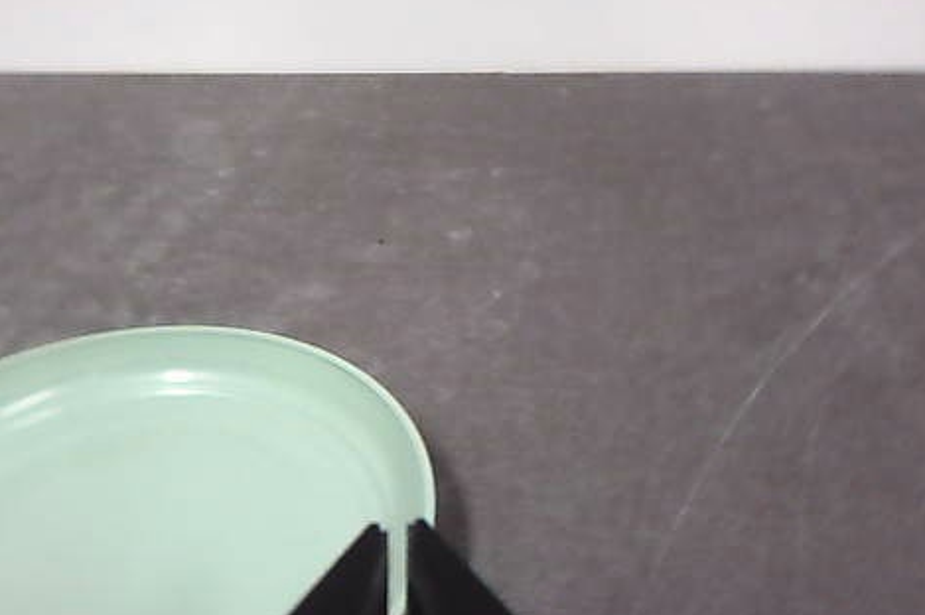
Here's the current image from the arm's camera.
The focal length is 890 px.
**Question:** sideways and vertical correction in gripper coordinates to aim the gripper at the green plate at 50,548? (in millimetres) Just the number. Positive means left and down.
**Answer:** [111, 96]

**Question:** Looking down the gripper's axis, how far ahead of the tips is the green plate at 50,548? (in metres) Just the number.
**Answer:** 0.14

